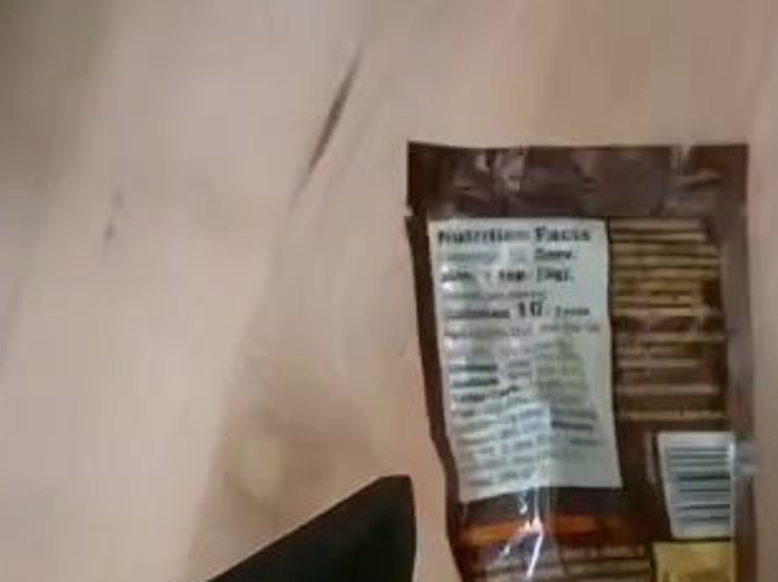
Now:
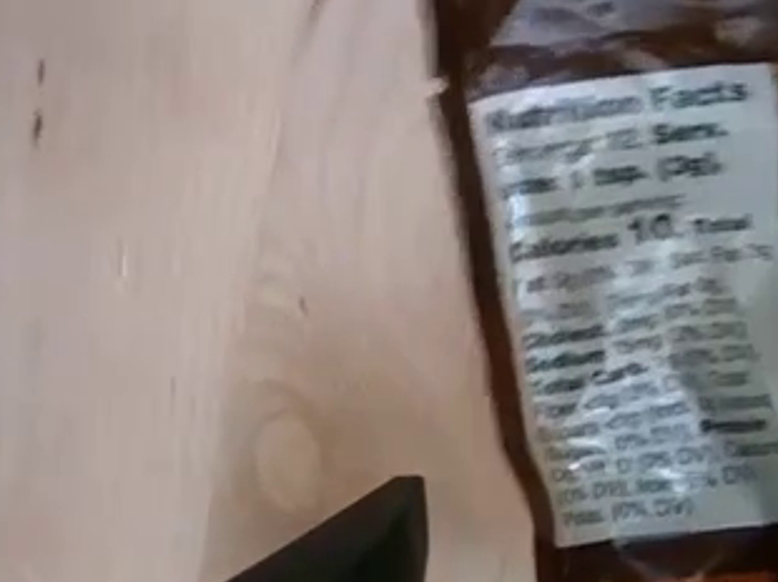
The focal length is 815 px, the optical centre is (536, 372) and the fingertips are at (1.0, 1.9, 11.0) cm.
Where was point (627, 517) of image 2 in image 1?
[506, 481]
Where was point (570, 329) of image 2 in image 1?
[477, 364]
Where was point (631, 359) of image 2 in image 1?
[513, 384]
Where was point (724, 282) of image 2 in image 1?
[570, 343]
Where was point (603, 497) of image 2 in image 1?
[492, 469]
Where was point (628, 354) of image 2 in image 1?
[511, 381]
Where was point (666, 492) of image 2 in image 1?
[529, 465]
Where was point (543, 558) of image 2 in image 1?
[451, 509]
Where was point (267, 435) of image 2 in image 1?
[250, 444]
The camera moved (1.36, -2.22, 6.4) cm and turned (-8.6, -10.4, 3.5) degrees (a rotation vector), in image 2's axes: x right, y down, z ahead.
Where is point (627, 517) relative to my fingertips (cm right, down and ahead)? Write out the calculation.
In image 1: (506, 481)
Lens distortion: small
With the camera's turn undone = (506, 481) rotated by (8.6, 10.4, -3.5) degrees = (658, 355)
Parallax in y = 355 - 517 = -162 px
Pixels from centre = 355 - 372 = -17 px
Depth = (focal length * move down - pixels from centre * move ahead) / parallax = (815 * (-2.22) - (-17) * 6.4) / (-162) = (-1809.3 - (-108.8)) / (-162) = -1700.5 / (-162) = 10.5 cm
Right of the camera = (x - centre x) * depth / focal length = (627 - 536) * 10.5 / 815 = 1.2 cm
Down from the camera = (y - centre y) * depth / focal length = (517 - 372) * 10.5 / 815 = 1.9 cm
From the fingertips = (right, down, depth) - fingertips = (1.2, 1.9, 10.5) - (1.0, 1.9, 11.0) = (0.2, 0.0, -0.5) cm
Would the fingertips close on that exact spot? yes
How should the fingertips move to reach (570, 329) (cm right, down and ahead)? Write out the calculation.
In image 1: (477, 364)
Lens distortion: small
With the camera's turn undone = (477, 364) rotated by (8.6, 10.4, -3.5) degrees = (622, 239)
Parallax in y = 239 - 329 = -90 px
Pixels from centre = 239 - 372 = -133 px
Depth = (focal length * move down - pixels from centre * move ahead) / parallax = (815 * (-2.22) - (-133) * 6.4) / (-90) = (-1809.3 - (-851.2)) / (-90) = -958.1 / (-90) = 10.6 cm
Right of the camera = (x - centre x) * depth / focal length = (570 - 536) * 10.6 / 815 = 0.4 cm
Down from the camera = (y - centre y) * depth / focal length = (329 - 372) * 10.6 / 815 = -0.6 cm
From the fingertips = (right, down, depth) - fingertips = (0.4, -0.6, 10.6) - (1.0, 1.9, 11.0) = (-0.6, -2.5, -0.4) cm
Would the fingertips close on that exact spot? no
